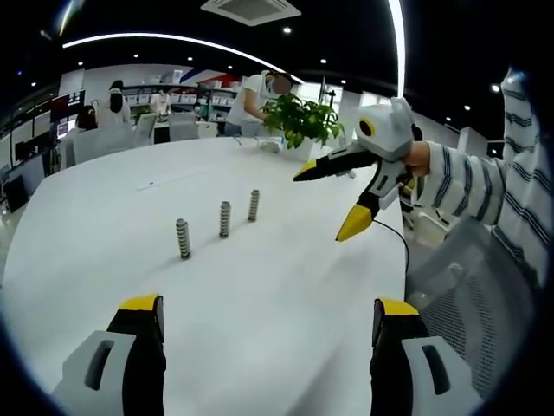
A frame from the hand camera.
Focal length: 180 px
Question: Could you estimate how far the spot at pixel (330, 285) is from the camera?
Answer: 22.8 cm

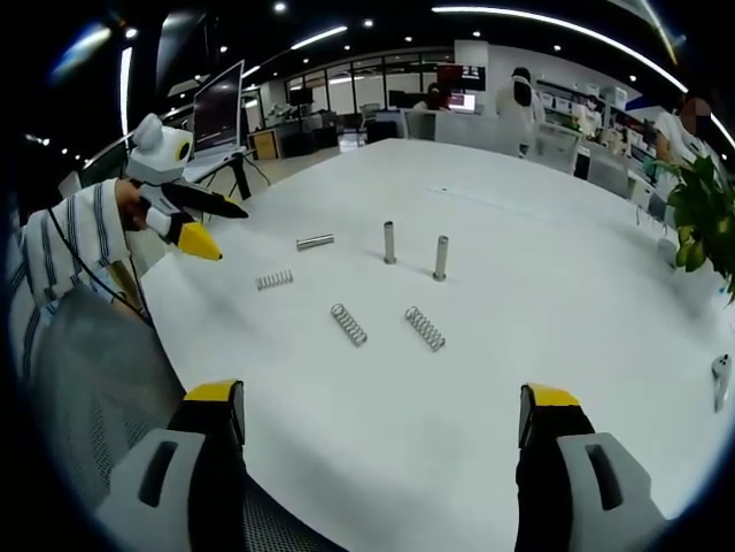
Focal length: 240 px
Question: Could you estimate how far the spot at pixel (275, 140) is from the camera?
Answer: 403.6 cm

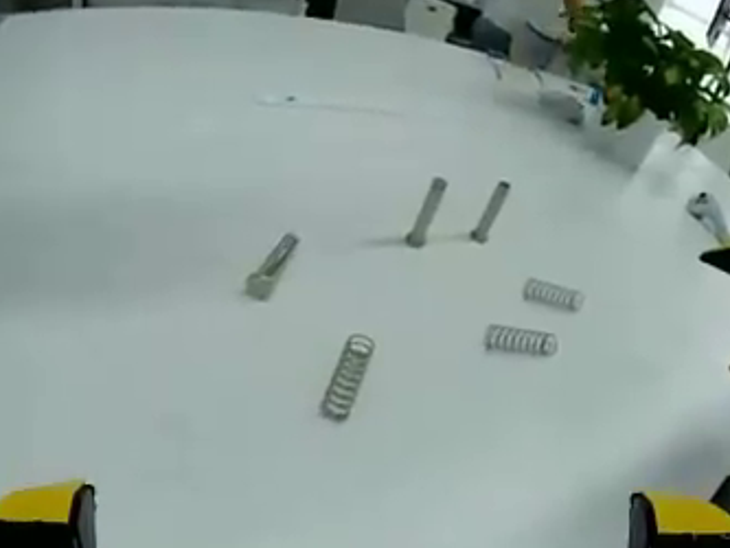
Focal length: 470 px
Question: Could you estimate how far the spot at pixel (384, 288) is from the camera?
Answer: 32.3 cm

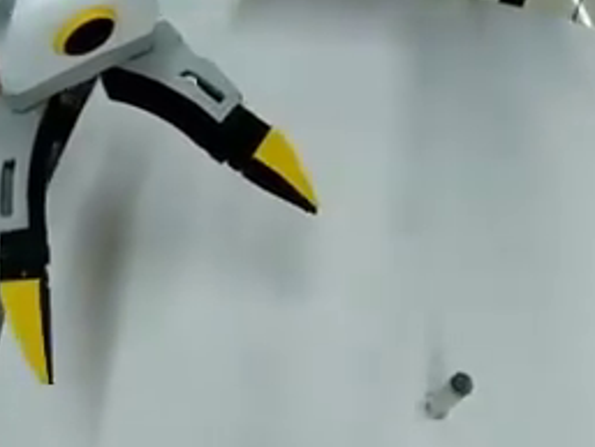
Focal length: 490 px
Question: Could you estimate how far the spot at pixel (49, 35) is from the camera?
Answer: 16.4 cm

